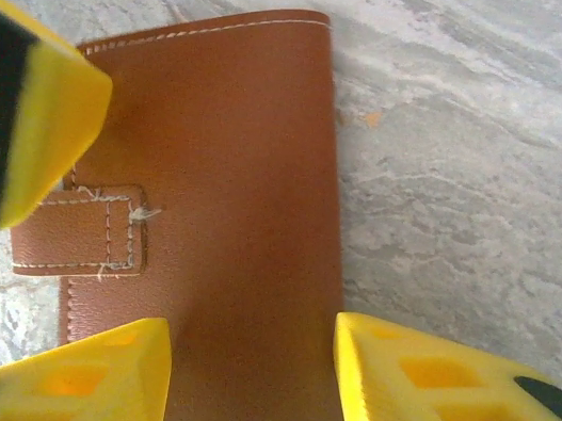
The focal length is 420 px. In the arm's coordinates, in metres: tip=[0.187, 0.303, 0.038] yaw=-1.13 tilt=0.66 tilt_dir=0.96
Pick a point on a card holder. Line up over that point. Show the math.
Card holder: pixel (226, 126)
Where the gripper would land: (262, 329)
Gap right in the picture ≈ -0.006 m
Gap up in the picture ≈ 0.050 m
Picture right, in the arm's axes = (cos(yaw), sin(yaw)) = (cos(-1.13), sin(-1.13)) = (0.427, -0.904)
Picture up, in the arm's axes = (-sin(yaw), cos(yaw)) = (0.904, 0.427)
Move = gap right × picture right + gap up × picture up = -0.006 × (0.427, -0.904) + 0.050 × (0.904, 0.427) = (0.043, 0.027) m
Goal = tip + move = (0.187, 0.303) + (0.043, 0.027) = (0.230, 0.330) m
Distance to move = √(0.043² + 0.027²) = 0.051 m
Lined up to begin with (within 0.02 m)? 0.051 ≥ 0.02, so no
